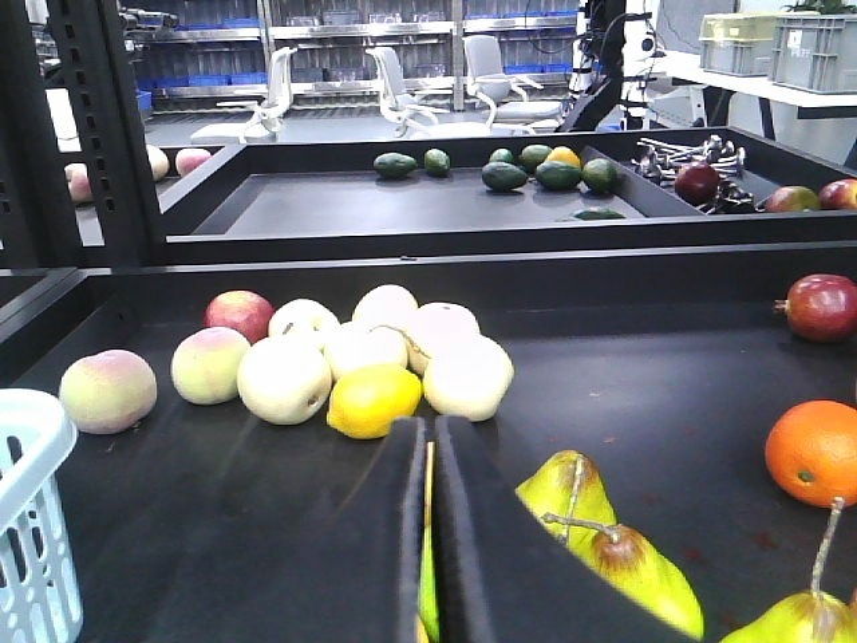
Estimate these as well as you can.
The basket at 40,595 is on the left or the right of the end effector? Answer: Pretty sure it's left.
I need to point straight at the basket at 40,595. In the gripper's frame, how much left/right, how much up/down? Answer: The gripper should go 20.9 cm left and 21.1 cm down.
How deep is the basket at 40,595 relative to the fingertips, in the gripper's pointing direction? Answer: Close to 18.4 cm.
